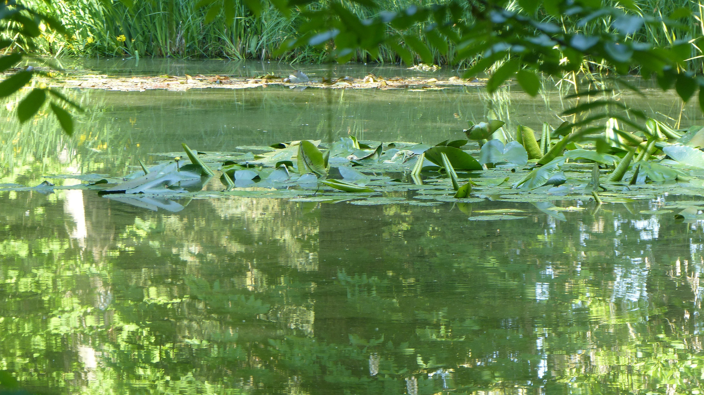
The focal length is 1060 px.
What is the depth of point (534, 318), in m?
3.914
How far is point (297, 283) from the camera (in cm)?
419.0
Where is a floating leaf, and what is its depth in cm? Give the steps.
Position in the image: (496, 217)
Endpoints: (468, 219), (526, 216)
Apparent size = √((526 − 468)² + (219 − 216)²) = 58 px
True size ≈ 27.0 cm
Distance = focal length × true size / apparent size = 1060 × 27.0 / 58 = 493.4 cm
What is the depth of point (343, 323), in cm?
389.5
